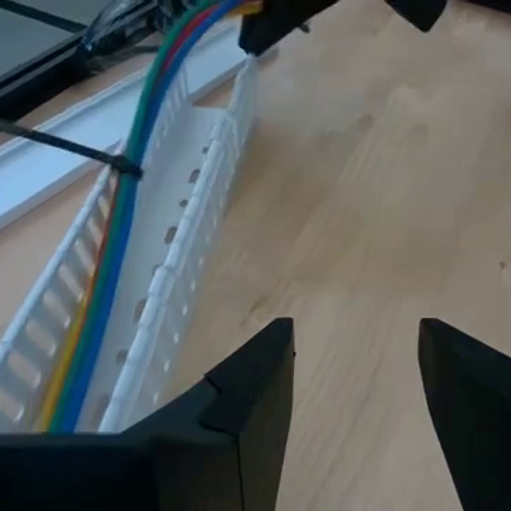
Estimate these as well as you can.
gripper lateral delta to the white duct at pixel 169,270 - Left: 7.6 cm.
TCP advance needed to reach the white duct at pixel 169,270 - 8.9 cm.
